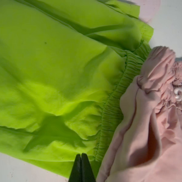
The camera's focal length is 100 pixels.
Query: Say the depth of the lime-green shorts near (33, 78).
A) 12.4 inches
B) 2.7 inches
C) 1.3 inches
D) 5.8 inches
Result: D) 5.8 inches
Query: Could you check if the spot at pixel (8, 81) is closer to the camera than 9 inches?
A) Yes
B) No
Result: A) Yes
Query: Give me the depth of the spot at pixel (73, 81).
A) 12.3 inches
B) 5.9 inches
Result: B) 5.9 inches
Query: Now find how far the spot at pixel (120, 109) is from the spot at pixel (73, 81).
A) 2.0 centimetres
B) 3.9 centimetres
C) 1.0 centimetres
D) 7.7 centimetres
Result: D) 7.7 centimetres
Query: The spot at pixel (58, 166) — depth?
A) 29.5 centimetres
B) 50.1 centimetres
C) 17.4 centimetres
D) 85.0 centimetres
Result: C) 17.4 centimetres
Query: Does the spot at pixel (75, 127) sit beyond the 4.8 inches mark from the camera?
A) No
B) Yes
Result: B) Yes
